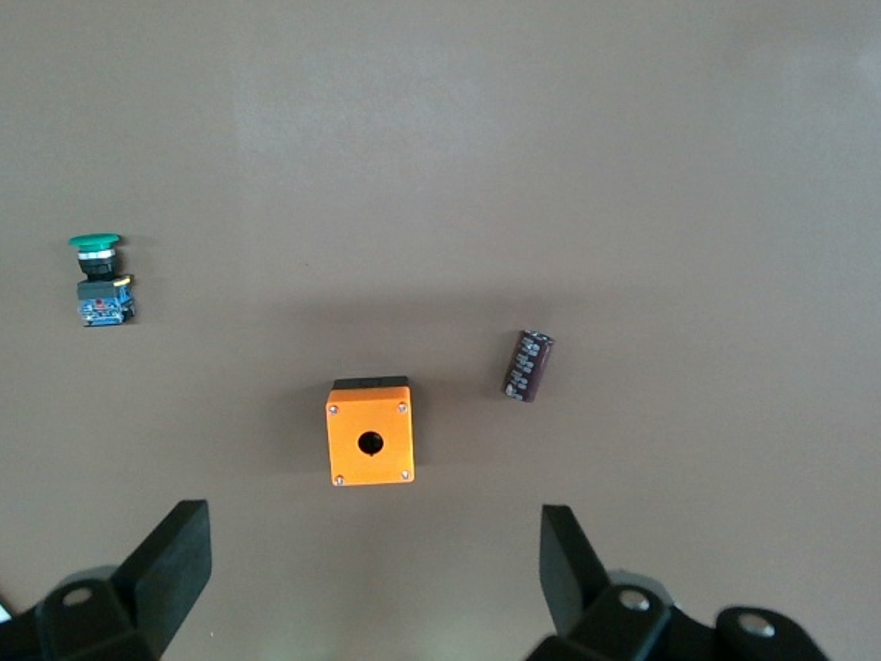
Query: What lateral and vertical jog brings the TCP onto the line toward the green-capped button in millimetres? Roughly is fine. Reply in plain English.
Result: Needs 260mm to the left and 55mm up to point at the green-capped button.
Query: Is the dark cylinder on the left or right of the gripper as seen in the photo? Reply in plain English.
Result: Right for the dark cylinder.
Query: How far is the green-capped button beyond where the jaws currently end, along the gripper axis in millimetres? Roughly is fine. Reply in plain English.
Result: Estimated 331mm.
